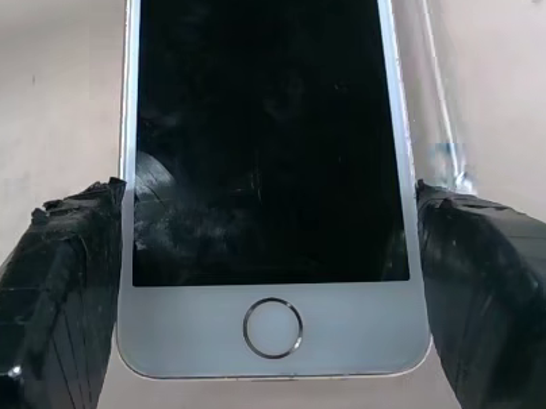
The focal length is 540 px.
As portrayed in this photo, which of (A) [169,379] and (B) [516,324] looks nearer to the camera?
(B) [516,324]

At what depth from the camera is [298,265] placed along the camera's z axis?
0.332 ft

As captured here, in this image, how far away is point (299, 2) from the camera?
0.114m

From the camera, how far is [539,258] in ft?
0.227

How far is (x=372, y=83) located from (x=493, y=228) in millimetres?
46

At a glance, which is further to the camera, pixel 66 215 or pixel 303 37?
pixel 303 37

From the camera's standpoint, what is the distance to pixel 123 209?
10.3cm

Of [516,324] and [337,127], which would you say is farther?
[337,127]

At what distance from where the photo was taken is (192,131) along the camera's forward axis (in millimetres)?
107

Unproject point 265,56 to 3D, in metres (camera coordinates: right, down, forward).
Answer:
(-0.002, -0.031, 0.111)

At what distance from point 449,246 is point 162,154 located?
55 mm

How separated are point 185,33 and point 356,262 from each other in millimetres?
59

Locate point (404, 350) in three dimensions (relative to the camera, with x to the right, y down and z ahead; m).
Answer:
(0.023, 0.026, 0.100)

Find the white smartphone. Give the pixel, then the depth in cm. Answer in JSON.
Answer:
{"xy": [261, 116], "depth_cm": 10.8}

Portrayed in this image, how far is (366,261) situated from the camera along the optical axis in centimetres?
10.2

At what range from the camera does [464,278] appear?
0.268 ft

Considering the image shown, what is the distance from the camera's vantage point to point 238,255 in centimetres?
10.1

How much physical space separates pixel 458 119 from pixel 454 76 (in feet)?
0.034
